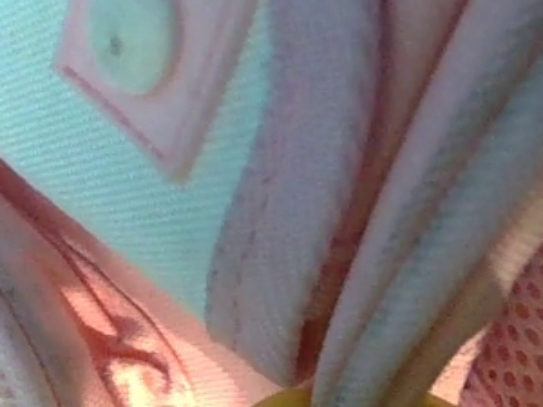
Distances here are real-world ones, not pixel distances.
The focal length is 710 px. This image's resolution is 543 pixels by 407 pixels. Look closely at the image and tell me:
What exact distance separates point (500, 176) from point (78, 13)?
6.2 centimetres

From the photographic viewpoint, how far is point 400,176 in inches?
2.71

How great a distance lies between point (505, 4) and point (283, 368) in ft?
0.17

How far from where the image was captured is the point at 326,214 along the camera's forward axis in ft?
0.26

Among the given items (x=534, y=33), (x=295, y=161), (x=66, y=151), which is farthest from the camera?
(x=66, y=151)

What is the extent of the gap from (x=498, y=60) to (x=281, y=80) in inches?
1.09

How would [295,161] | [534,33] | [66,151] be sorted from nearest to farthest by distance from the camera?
[534,33]
[295,161]
[66,151]

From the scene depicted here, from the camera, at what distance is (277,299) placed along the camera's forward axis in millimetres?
88

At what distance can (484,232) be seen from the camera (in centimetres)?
6.6

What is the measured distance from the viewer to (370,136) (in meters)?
0.07

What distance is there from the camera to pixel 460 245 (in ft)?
0.22

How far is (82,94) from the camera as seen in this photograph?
0.10 meters

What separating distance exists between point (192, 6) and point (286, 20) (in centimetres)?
1.4

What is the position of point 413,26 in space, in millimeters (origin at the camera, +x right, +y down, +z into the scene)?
(14, -18, 69)

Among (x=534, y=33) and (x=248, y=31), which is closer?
(x=534, y=33)

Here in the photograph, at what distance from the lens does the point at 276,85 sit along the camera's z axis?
0.267 ft

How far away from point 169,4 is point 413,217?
0.04 metres

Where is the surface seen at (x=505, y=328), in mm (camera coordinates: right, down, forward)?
(30, 16, 90)

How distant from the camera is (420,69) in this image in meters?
0.07

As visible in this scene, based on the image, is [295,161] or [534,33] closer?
[534,33]

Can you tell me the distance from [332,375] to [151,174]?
0.04 meters

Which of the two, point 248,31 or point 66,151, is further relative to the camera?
point 66,151

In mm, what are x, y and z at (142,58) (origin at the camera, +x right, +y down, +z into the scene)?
(-16, -19, 92)
